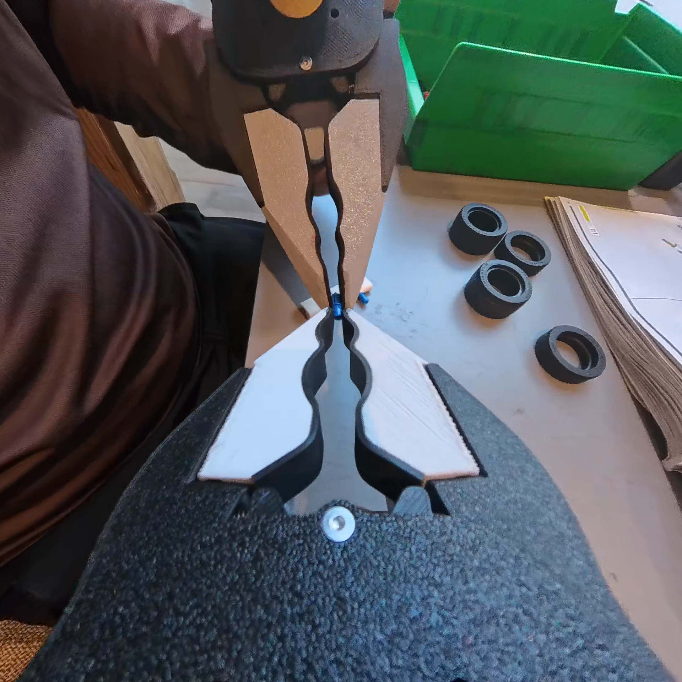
1. From the viewpoint of this shot, is the point at (x=410, y=526) under 2 centimeters away? Yes or no?
No.
2. From the viewpoint of this shot, is the point at (x=164, y=121) under 12 centimeters away? Yes or no?
No.
3. From the viewpoint of this shot, is the point at (x=552, y=358) under 10 centimeters away? Yes or no?
No.
4. From the viewpoint of this shot, is the point at (x=172, y=314) under 10 centimeters away? Yes or no?
No.
5. From the viewpoint of this shot, is the point at (x=258, y=326) under 10 centimeters away? Yes or no?
No.
